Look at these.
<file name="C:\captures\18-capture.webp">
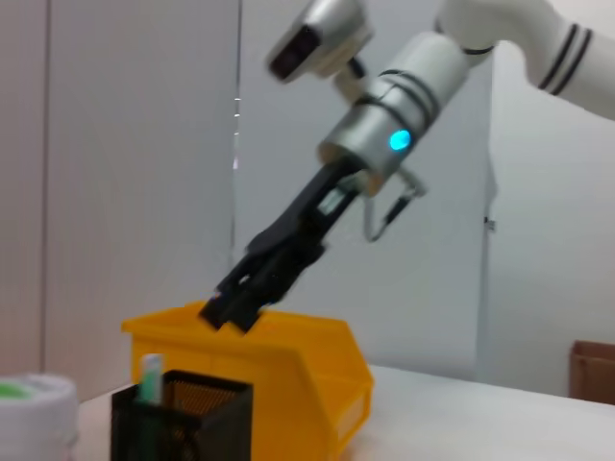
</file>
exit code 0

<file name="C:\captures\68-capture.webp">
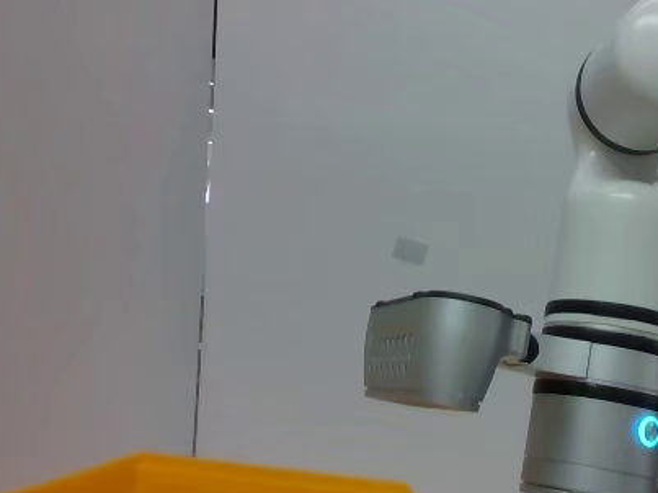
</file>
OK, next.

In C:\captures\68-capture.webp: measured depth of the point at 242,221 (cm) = 93.8
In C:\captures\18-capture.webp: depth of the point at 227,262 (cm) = 97.6
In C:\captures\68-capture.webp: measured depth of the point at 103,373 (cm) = 80.3
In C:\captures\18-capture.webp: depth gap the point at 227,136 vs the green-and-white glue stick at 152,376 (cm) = 54.6
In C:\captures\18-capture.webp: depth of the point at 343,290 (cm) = 92.8
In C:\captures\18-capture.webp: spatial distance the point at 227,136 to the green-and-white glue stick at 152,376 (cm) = 60.3
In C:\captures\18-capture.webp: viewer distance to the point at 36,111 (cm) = 59.3
